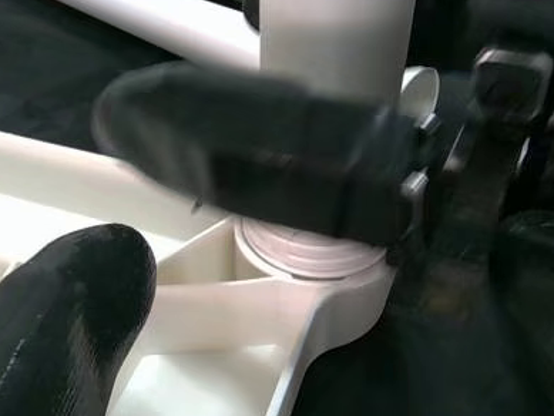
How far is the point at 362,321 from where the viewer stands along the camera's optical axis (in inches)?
7.02

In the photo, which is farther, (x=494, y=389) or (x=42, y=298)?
(x=494, y=389)

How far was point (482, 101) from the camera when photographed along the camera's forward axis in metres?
0.105

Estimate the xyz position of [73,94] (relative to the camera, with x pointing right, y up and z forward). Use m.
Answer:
(-0.110, 0.061, 0.310)

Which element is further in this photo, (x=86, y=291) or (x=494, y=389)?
(x=494, y=389)

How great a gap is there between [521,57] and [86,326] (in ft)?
0.276

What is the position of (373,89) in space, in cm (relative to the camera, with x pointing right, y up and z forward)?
(2.4, 2.9, 14.2)

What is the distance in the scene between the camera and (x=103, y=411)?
8.1 cm

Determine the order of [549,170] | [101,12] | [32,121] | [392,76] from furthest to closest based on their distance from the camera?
[101,12]
[32,121]
[392,76]
[549,170]

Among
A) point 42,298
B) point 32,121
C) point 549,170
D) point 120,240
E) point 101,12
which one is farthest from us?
point 101,12

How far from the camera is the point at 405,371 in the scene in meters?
0.193

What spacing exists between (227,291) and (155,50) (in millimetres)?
231

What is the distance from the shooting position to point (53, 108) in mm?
298

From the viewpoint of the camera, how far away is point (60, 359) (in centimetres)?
6.5

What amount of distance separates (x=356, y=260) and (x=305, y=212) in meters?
0.069

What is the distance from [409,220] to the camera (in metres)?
0.095

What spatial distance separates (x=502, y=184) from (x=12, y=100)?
27.2 centimetres

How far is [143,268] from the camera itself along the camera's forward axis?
0.091 meters

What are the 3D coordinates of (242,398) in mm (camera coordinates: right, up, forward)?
(-10, -53, 162)

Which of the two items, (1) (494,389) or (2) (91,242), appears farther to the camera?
(1) (494,389)

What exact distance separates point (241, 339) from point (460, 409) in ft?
0.249

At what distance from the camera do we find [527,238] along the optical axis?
0.300 ft

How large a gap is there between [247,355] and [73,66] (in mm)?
234
